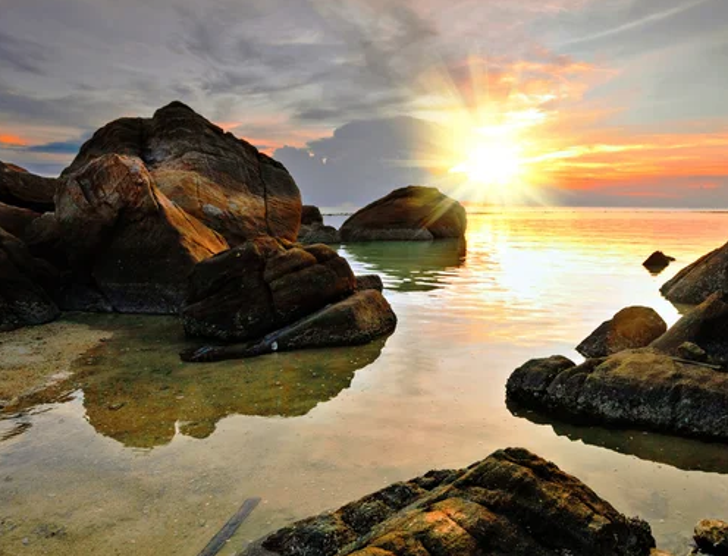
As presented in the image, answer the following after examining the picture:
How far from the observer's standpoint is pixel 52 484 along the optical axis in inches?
229

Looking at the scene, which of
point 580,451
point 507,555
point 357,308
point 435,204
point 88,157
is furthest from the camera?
point 435,204

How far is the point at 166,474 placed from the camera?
19.8ft

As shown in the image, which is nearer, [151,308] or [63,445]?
[63,445]

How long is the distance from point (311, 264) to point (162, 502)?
878 cm

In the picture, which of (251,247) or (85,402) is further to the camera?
(251,247)

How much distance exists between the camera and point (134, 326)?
14.0m

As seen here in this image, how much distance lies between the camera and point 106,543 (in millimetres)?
4762

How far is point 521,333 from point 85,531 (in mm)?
10491

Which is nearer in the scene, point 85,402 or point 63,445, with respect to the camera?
point 63,445

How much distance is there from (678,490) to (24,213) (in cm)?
2109

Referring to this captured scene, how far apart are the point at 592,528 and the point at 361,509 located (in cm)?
199

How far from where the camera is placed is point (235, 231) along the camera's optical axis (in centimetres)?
2302

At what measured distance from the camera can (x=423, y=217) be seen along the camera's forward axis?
201 feet

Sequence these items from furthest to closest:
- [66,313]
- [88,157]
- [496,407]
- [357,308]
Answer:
[88,157] > [66,313] > [357,308] > [496,407]

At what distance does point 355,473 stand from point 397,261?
28.3m

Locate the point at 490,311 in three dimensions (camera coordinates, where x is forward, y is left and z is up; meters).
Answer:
(15.90, -3.84, -1.03)

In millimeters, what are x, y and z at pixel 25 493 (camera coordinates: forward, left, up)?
(5632, 3720, -2372)

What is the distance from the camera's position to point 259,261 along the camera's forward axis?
44.7 ft

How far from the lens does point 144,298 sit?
15838mm

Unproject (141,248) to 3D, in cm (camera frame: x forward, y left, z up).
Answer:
(1591, 683, 90)

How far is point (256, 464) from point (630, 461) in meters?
4.60

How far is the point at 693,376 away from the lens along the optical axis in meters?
7.45
